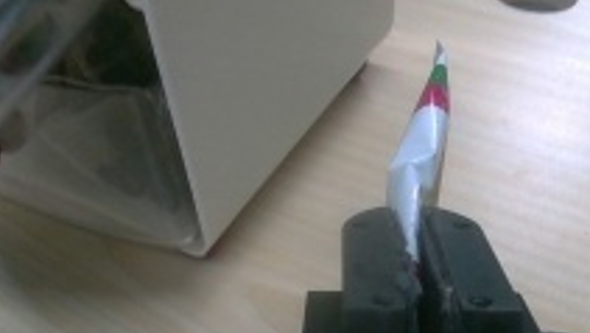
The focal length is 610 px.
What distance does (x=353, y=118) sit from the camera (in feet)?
0.897

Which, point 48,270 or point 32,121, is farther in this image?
point 48,270

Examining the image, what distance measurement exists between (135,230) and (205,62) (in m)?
0.062

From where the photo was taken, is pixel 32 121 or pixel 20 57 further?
pixel 32 121

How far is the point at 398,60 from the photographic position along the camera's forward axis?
306mm

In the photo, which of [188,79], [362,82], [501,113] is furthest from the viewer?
[362,82]

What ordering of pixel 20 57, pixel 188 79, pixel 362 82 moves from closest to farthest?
pixel 20 57 → pixel 188 79 → pixel 362 82

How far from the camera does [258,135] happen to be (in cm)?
20.2

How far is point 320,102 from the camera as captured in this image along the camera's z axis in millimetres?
241

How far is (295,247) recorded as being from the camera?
21.9cm

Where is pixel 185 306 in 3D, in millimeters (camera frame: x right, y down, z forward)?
(-36, 47, 204)

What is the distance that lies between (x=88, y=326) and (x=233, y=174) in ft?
0.226

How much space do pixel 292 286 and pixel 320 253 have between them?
0.058 feet

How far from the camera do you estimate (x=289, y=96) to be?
0.215 metres

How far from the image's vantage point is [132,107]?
0.159m

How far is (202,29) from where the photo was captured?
15.9cm

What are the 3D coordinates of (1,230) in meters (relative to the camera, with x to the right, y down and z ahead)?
(-0.109, 0.025, 0.236)

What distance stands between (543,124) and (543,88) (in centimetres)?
2.8

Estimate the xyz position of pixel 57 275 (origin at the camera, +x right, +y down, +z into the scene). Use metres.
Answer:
(-0.083, 0.039, 0.218)

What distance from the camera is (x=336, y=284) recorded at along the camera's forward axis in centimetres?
20.6

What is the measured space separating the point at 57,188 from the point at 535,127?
0.632 feet

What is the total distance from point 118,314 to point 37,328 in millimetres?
26

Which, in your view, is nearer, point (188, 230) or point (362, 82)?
point (188, 230)
